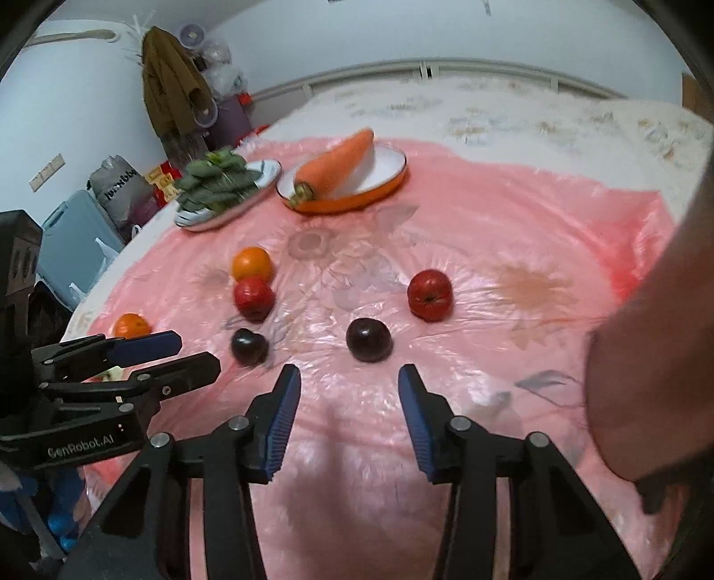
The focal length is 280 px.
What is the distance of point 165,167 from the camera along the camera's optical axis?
1370 millimetres

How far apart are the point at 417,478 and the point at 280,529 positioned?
0.264 feet

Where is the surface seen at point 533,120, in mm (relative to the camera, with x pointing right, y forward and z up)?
(408, 408, 398)

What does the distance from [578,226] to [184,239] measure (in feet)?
1.589

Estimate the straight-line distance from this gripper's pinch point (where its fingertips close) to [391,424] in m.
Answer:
0.041

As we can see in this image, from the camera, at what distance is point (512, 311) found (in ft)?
0.548

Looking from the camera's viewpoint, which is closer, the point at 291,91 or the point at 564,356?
the point at 564,356

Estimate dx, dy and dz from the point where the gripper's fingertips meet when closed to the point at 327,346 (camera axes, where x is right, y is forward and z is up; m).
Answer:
(-0.016, 0.054, 0.004)

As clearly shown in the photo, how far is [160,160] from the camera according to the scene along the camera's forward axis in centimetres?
132.8

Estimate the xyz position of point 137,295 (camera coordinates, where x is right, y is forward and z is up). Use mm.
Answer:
(-270, 273, 5)

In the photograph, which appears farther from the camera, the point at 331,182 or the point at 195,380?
the point at 331,182

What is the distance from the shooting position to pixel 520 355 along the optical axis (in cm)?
14.7

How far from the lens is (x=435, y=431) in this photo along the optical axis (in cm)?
7.2

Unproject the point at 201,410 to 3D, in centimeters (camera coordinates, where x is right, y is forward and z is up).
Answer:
(-10.8, 16.7, -8.1)

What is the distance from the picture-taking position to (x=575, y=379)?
0.129m

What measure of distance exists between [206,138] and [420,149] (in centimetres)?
186.6

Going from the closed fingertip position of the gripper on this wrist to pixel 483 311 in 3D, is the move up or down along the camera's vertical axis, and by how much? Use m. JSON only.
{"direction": "up", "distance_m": 0.028}

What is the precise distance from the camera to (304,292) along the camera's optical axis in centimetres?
22.1

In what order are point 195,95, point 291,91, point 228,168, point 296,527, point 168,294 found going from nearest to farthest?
point 296,527 < point 168,294 < point 228,168 < point 195,95 < point 291,91

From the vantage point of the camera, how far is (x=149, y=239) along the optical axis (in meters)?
0.409

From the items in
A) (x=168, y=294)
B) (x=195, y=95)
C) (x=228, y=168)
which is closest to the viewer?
(x=168, y=294)

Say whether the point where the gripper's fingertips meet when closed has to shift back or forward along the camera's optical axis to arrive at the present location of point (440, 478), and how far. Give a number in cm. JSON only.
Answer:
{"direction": "back", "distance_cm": 7.0}

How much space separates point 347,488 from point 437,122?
22.63 inches

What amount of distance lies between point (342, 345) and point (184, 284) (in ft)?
0.657

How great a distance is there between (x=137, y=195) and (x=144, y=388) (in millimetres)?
1550

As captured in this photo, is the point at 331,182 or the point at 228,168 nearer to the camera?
the point at 331,182

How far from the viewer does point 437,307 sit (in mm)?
169
